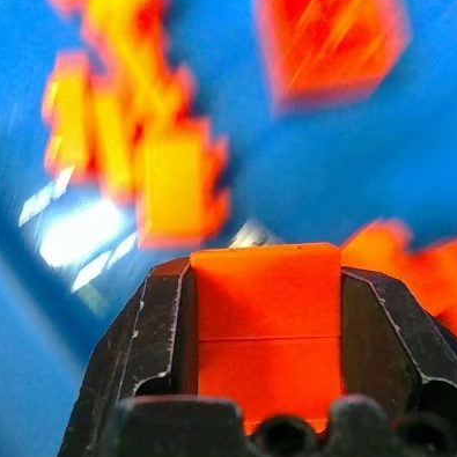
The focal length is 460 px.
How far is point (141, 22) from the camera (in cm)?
14.1
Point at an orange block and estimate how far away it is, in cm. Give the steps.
Location: (277, 292)
Edges: (265, 246), (267, 338)
Apparent span = √((267 − 265)² + (338 − 246)²) = 92 px
True span ≈ 2.1 cm
Distance = focal length × true span ÷ apparent span = 460 × 2.1 ÷ 92 = 10.5 cm
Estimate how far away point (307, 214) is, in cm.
14.4
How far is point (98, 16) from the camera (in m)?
0.14
